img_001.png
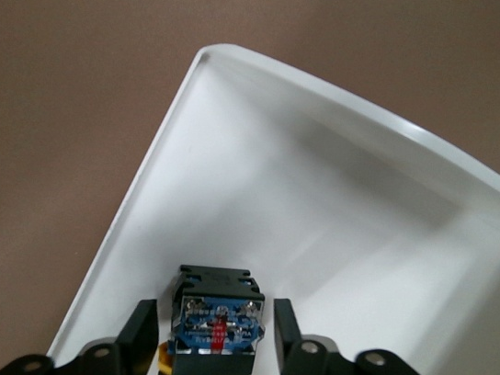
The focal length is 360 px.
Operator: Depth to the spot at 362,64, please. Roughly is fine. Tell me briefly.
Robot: Somewhere near 0.31 meters.
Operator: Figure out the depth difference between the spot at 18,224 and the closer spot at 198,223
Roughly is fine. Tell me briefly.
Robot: Roughly 0.12 meters farther from the camera.
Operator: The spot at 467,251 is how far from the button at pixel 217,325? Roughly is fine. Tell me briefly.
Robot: ~0.14 meters
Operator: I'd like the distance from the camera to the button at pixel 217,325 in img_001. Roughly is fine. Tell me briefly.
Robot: 0.14 meters, roughly.
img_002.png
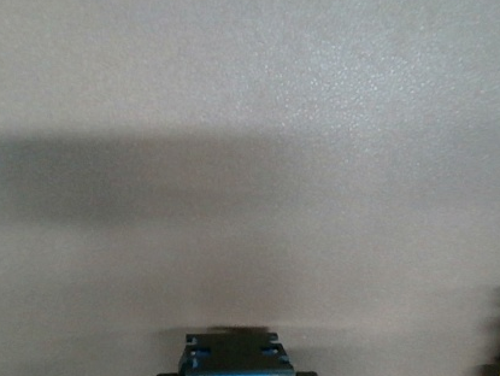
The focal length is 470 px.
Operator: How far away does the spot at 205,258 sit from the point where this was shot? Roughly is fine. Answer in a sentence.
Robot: It's roughly 0.16 meters from the lens.
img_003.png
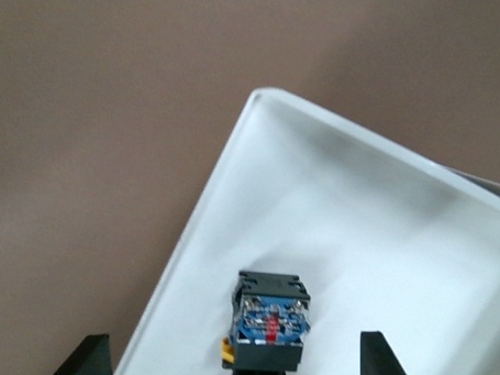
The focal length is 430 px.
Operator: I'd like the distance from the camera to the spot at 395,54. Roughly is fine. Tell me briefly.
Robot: Somewhere near 0.35 meters.
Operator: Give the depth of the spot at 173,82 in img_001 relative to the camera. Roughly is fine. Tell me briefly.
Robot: 0.28 meters from the camera.
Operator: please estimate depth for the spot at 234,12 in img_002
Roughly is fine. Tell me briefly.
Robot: 0.15 meters, roughly.
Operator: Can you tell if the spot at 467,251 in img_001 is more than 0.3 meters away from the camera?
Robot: No
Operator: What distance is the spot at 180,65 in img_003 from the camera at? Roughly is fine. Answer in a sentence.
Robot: I'd estimate 0.33 meters.
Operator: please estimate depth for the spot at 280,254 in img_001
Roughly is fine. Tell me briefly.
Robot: Maybe 0.17 meters.
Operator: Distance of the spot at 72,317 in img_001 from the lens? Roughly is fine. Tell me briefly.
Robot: Approximately 0.15 meters.
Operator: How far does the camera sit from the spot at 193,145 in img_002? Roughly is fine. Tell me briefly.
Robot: Somewhere near 0.15 meters.
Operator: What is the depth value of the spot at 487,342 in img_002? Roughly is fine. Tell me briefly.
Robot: 0.16 meters from the camera.
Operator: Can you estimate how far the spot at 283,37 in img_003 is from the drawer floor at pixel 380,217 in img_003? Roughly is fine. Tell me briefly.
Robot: Around 0.18 meters.
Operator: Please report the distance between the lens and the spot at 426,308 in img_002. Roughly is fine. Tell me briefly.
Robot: Maybe 0.16 meters.
